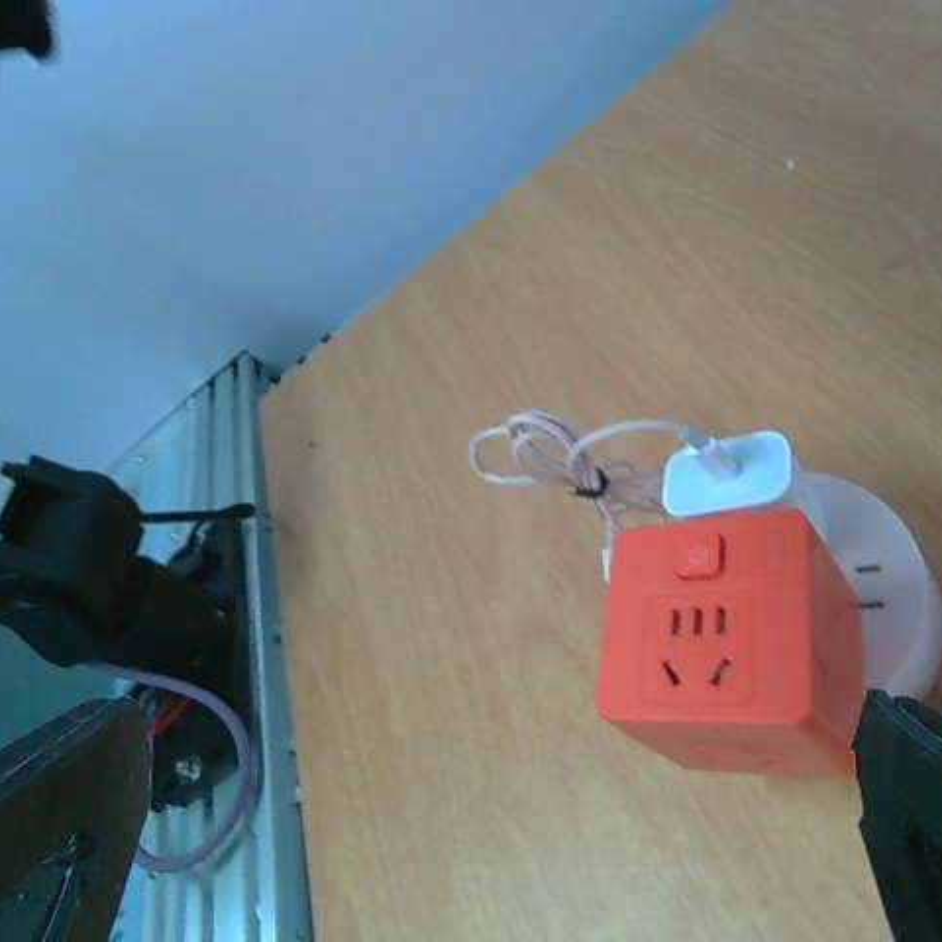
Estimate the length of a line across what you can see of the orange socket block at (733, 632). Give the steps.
True size ≈ 7.7 cm
Edges: (727, 770), (740, 512)
Size in the image = √((740 - 727)² + (770 - 512)²) = 258 px
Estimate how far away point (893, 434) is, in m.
0.30
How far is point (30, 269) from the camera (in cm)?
61.2
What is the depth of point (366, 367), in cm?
57.5
